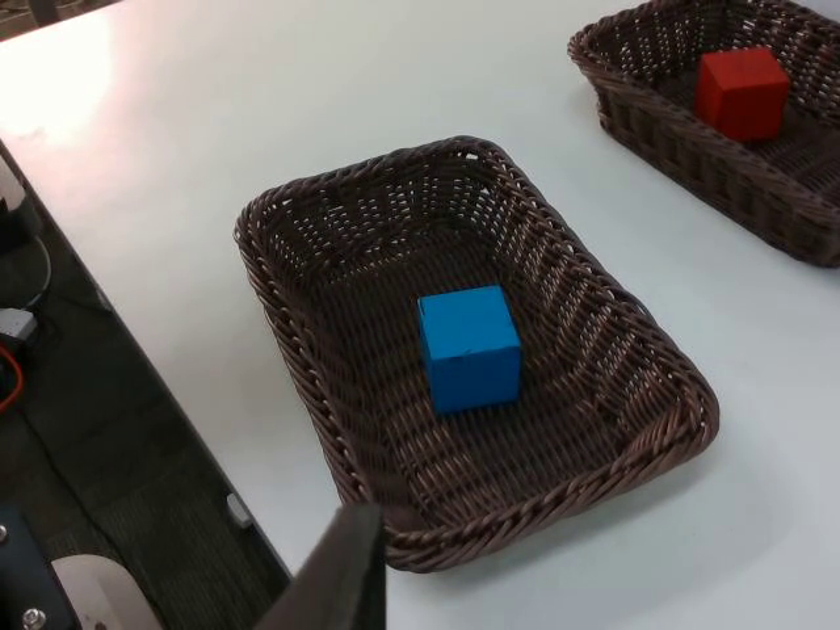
true width of the blue cube at 470,340: 5.3 cm
closest between the blue cube at 470,340 and the red cube at 742,84: the blue cube
